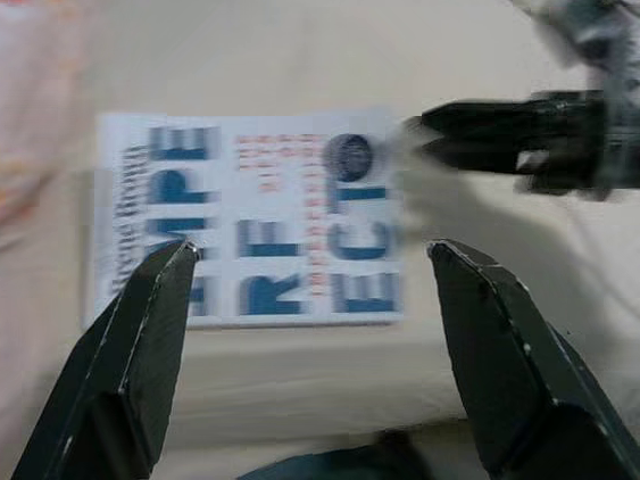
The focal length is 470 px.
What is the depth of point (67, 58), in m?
0.434
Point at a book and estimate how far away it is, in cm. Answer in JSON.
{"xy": [255, 213], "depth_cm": 31.5}
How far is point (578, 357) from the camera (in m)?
0.072
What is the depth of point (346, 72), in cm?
50.2
